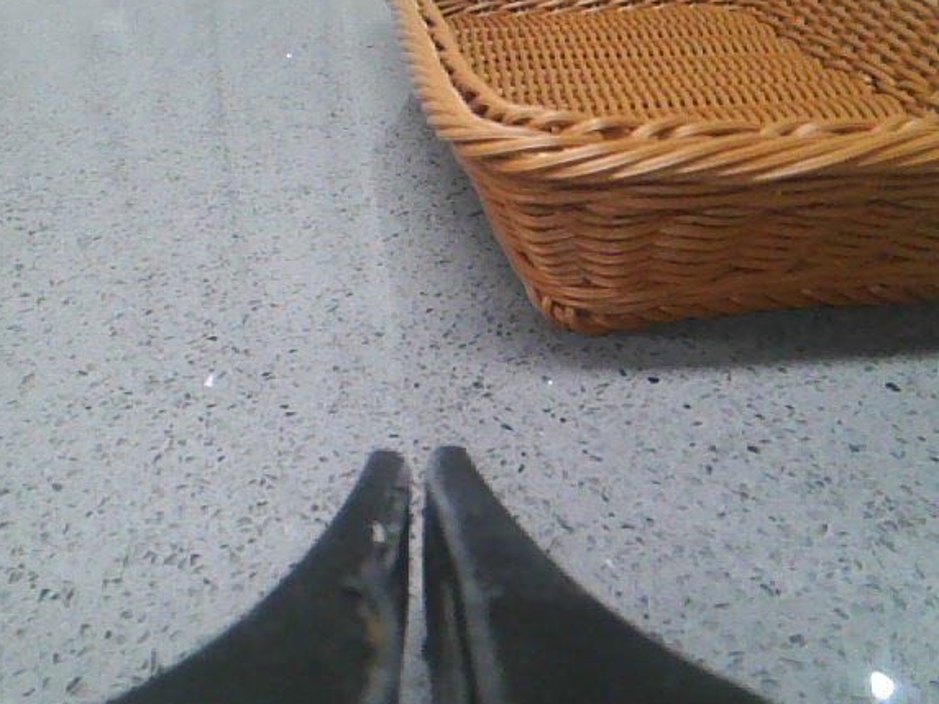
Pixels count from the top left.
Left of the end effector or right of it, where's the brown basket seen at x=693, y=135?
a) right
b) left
a) right
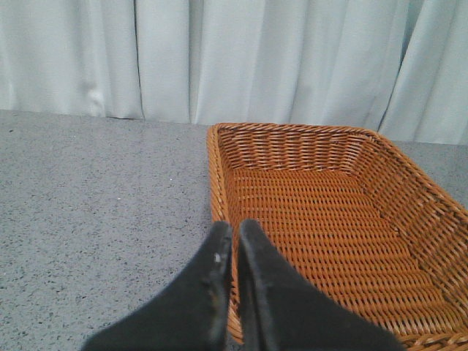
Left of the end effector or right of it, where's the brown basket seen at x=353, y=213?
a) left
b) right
b) right
